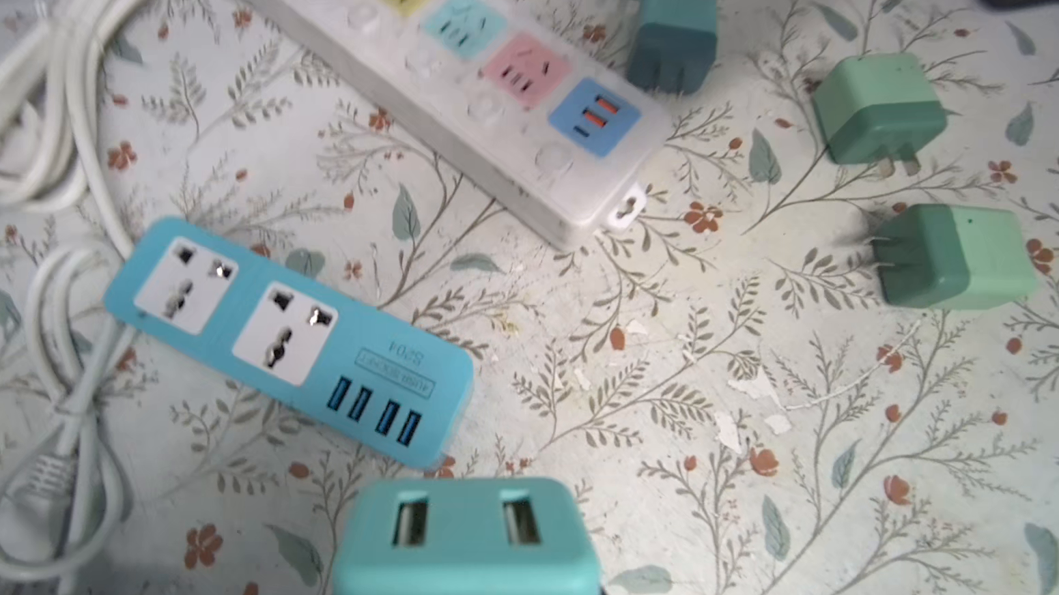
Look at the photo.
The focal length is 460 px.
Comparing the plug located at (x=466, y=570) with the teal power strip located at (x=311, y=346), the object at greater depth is the teal power strip.
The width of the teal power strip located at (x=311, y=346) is 4.7 cm.
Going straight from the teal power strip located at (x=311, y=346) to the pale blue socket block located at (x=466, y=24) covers 17.5 cm.
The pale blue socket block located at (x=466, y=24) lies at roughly 23.9 cm from the camera.
